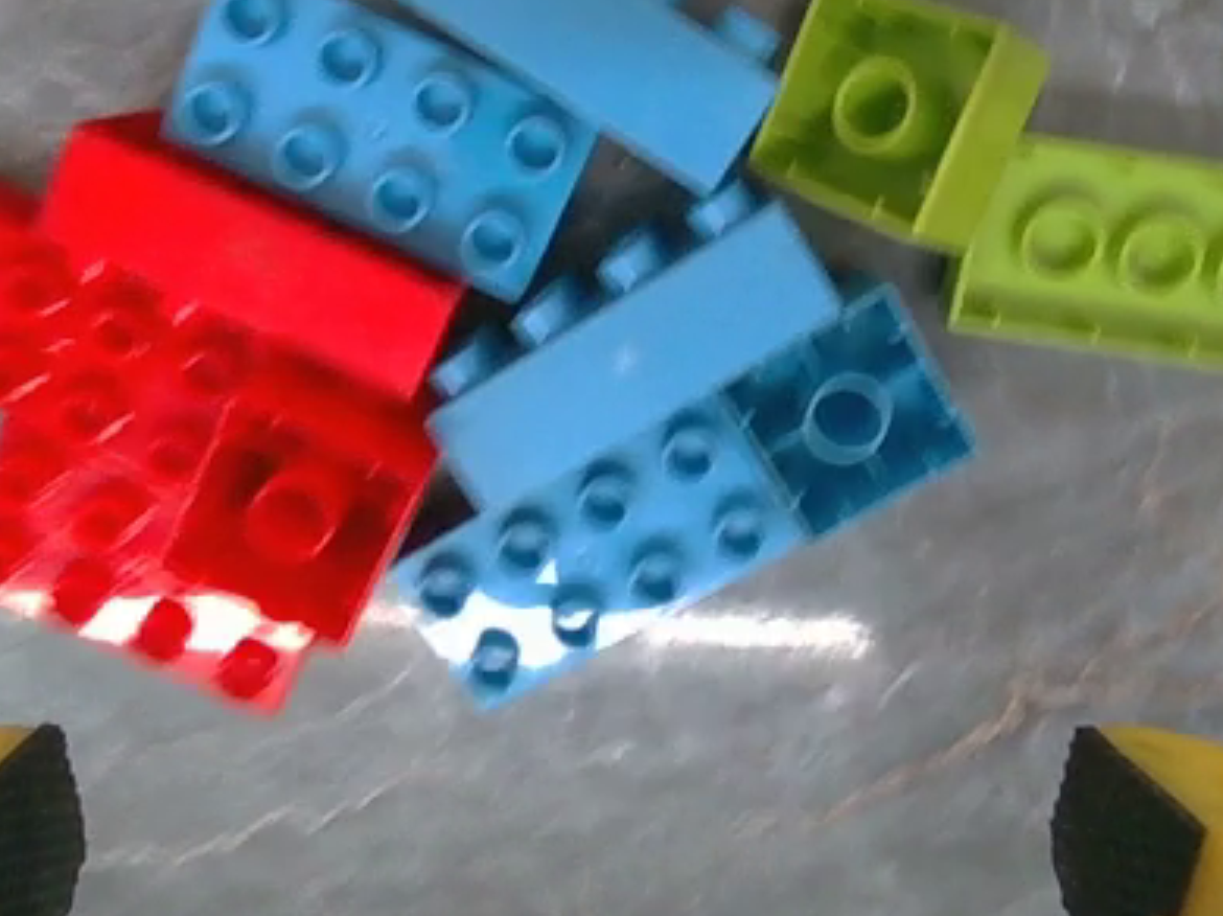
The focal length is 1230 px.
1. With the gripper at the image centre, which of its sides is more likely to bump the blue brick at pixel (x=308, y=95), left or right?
left
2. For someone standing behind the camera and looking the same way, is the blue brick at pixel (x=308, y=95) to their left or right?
left
